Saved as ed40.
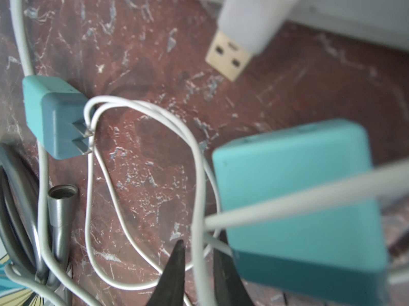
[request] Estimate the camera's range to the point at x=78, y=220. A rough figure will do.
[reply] 0.19 meters
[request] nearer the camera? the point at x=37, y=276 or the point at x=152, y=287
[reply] the point at x=152, y=287
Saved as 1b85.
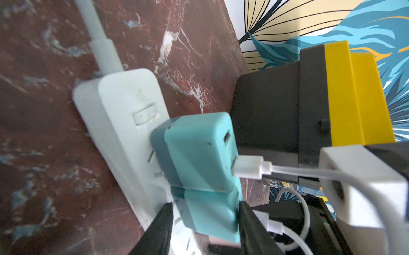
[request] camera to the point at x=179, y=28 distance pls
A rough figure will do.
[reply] 0.15 meters
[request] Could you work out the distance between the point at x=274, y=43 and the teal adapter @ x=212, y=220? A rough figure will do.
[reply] 0.36 meters
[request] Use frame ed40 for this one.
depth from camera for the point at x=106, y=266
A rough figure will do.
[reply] 0.18 meters
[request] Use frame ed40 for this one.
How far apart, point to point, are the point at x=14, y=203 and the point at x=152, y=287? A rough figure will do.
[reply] 0.36 meters
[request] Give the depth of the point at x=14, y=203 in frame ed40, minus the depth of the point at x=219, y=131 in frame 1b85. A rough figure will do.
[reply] 0.24 meters
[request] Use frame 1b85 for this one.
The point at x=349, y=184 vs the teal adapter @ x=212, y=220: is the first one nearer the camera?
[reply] yep
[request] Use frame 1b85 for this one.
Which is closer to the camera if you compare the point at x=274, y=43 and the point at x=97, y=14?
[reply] the point at x=97, y=14
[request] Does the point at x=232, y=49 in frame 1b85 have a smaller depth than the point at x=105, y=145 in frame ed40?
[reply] nope
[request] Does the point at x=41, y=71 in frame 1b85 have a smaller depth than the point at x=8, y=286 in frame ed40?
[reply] yep
